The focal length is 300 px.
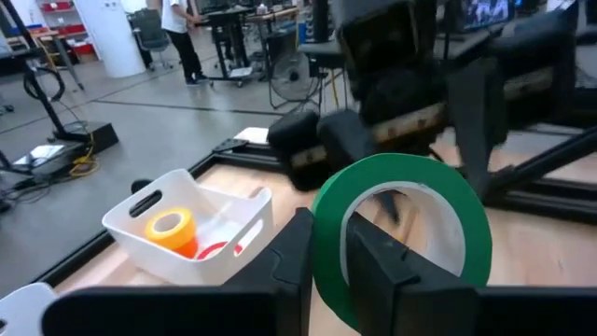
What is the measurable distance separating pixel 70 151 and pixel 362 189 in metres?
3.421

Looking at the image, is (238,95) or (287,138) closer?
(287,138)

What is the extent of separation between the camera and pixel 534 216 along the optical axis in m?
0.416

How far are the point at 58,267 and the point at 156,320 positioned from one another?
49.0 cm

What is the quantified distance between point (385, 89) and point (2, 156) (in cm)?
360.8

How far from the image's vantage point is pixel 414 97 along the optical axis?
0.651 feet

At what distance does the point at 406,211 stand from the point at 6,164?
11.396 feet

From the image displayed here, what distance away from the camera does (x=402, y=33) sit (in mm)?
185

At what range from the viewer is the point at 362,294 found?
80 mm

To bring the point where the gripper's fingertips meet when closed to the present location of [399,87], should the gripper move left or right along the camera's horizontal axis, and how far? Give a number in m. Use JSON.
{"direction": "right", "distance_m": 0.055}

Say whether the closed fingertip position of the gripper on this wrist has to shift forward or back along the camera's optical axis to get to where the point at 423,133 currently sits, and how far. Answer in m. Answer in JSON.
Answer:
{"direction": "forward", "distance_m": 0.094}

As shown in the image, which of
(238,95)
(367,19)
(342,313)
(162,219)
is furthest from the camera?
(238,95)

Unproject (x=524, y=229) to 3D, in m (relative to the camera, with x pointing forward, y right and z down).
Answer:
(0.399, 0.298, 0.078)

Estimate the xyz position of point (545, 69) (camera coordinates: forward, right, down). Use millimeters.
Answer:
(173, 142, -59)

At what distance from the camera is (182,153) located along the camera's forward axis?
2.724 meters

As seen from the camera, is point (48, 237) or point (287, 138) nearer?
point (287, 138)

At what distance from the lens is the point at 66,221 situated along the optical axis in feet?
6.653

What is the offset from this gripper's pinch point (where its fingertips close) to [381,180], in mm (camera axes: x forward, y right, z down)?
(-8, 17, -16)

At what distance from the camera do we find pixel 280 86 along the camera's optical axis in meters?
3.359

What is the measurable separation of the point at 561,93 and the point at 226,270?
32.0 centimetres

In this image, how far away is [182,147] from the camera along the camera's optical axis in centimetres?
281.9

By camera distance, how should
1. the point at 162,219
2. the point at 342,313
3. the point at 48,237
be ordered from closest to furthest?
the point at 342,313
the point at 162,219
the point at 48,237

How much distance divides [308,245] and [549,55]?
18.6cm

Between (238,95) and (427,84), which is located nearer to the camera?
(427,84)

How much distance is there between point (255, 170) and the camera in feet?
1.983

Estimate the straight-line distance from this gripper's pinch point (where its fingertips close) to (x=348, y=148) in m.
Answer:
0.087

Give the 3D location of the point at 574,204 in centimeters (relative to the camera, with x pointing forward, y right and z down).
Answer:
(39.8, 36.4, 4.5)
